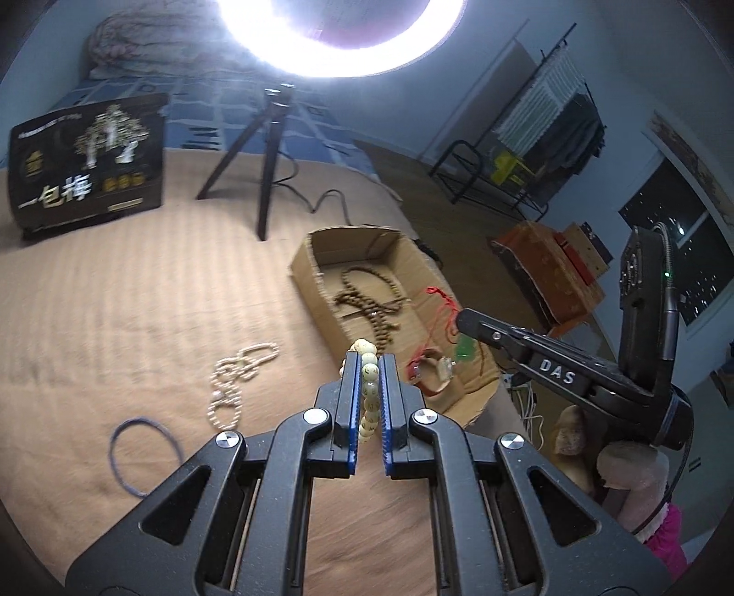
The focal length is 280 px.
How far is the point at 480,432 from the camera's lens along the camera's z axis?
1.099 feet

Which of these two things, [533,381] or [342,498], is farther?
[533,381]

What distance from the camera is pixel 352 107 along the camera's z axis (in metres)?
1.53

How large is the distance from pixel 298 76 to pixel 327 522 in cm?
45.5

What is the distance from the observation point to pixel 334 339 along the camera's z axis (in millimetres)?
281

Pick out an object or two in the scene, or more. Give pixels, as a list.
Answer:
- tan bed cover [115, 298]
- pale bead bracelet [369, 390]

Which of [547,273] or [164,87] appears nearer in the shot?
[164,87]

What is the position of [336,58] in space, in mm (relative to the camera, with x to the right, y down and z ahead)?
(-35, -254, 234)

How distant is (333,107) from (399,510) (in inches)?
73.10

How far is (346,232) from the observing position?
13.75 inches

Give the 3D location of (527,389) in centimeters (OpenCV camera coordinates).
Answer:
(63.0, 39.7, 93.8)

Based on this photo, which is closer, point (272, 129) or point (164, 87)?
point (272, 129)

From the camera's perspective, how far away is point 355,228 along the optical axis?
1.161ft

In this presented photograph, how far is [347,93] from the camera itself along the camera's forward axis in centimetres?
142.8

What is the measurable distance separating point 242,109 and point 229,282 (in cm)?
61.2

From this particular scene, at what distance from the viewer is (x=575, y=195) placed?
7.335 feet

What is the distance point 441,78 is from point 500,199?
1.53 meters

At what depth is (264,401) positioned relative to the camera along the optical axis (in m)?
0.24
